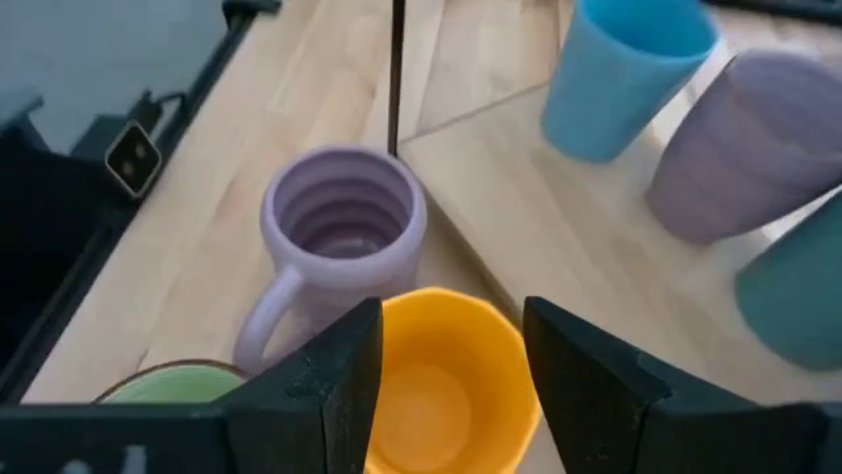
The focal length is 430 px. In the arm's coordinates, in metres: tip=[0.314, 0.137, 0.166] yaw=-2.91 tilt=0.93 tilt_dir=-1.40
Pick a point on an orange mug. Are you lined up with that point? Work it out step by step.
Orange mug: at (441, 383)
Spot straight below the gripper: (414, 427)
Gap right in the image ≈ 0.016 m
Gap up in the image ≈ 0.026 m
Image right, in the arm's axes = (cos(yaw), sin(yaw)) = (cos(-2.91), sin(-2.91)) = (-0.973, -0.230)
Image up, in the arm's axes = (-sin(yaw), cos(yaw)) = (0.230, -0.973)
Move = gap right × image right + gap up × image up = 0.016 × (-0.973, -0.230) + 0.026 × (0.230, -0.973) = (-0.010, -0.029) m
New position = tip + move = (0.314, 0.137) + (-0.010, -0.029) = (0.304, 0.108) m
Distance to move = √((-0.010)² + (-0.029)²) = 0.031 m
Lined up (within 0.02 m)? 0.031 ≥ 0.02, so no
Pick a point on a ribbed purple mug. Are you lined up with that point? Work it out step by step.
Ribbed purple mug: at (345, 217)
Spot straight below the gripper: (414, 427)
Gap right in the image ≈ -0.048 m
Gap up in the image ≈ 0.111 m
Image right, in the arm's axes = (cos(yaw), sin(yaw)) = (cos(-2.91), sin(-2.91)) = (-0.973, -0.230)
Image up, in the arm's axes = (-sin(yaw), cos(yaw)) = (0.230, -0.973)
Move = gap right × image right + gap up × image up = -0.048 × (-0.973, -0.230) + 0.111 × (0.230, -0.973) = (0.072, -0.097) m
New position = tip + move = (0.314, 0.137) + (0.072, -0.097) = (0.386, 0.040) m
Distance to move = √(0.072² + (-0.097)²) = 0.121 m
Lined up (within 0.02 m)? 0.121 ≥ 0.02, so no
